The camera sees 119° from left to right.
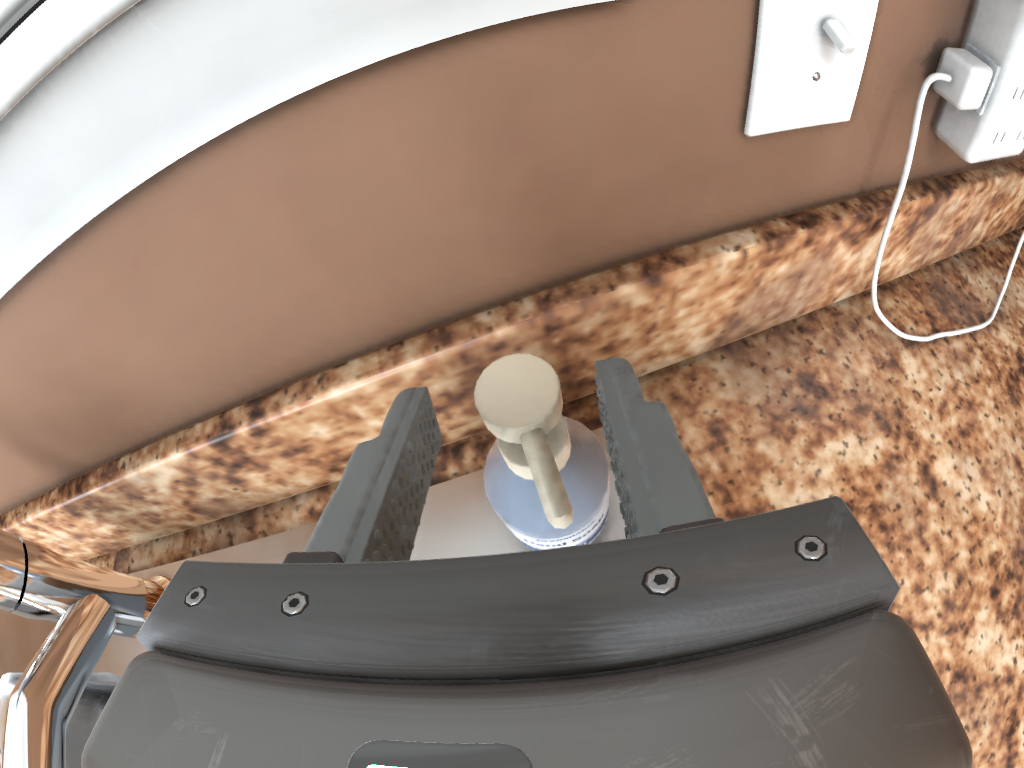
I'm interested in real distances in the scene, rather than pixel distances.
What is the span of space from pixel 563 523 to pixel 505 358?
0.057 meters

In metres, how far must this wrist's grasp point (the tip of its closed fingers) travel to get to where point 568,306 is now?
0.101

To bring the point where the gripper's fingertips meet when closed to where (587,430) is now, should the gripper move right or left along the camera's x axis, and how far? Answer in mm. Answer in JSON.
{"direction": "right", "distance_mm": 34}

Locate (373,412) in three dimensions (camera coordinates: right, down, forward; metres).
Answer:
(-0.076, 0.016, 0.263)

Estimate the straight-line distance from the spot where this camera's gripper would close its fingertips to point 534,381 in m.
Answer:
0.009

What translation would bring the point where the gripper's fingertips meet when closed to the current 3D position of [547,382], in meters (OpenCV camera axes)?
(0.010, -0.006, 0.003)

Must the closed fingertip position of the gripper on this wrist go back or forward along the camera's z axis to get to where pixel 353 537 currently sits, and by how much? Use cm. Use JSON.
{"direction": "back", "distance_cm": 6.1}

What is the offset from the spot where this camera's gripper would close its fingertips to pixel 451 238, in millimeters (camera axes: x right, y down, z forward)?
(-27, -68, 52)

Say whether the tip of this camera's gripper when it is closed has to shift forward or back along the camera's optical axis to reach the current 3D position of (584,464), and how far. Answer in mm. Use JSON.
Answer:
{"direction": "forward", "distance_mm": 53}

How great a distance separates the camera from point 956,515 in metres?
0.229

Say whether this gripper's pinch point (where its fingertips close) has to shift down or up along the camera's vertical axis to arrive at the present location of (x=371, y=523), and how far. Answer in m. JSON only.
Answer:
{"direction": "down", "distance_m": 0.023}

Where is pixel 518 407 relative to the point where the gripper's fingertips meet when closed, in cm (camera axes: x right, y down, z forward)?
(0.1, 0.2, 0.0)

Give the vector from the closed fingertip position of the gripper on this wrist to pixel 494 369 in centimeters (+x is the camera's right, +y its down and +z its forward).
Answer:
(-0.7, -1.0, 0.8)

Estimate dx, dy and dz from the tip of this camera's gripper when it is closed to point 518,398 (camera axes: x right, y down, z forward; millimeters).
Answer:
(1, -1, 2)

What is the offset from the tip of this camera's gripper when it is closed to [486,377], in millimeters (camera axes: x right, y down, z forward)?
(-9, -7, 7)

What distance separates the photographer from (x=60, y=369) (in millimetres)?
178

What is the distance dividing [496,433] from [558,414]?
2.1cm

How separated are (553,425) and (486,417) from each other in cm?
2.2

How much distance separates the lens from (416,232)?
196 mm

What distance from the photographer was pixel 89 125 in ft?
0.292
